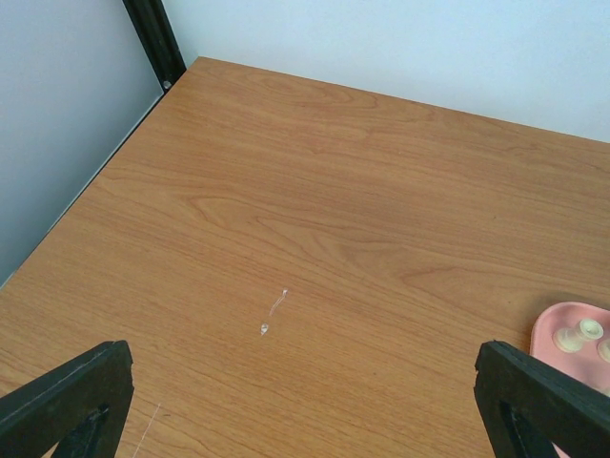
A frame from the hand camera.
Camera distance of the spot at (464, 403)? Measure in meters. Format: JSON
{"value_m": 0.248}
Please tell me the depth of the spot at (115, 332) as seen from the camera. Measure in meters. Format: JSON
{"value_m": 0.285}
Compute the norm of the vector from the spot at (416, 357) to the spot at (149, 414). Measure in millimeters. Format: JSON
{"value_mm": 191}
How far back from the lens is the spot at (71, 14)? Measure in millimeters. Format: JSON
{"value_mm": 356}
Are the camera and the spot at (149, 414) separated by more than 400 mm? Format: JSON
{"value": false}
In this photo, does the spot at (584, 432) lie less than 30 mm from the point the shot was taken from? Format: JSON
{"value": false}
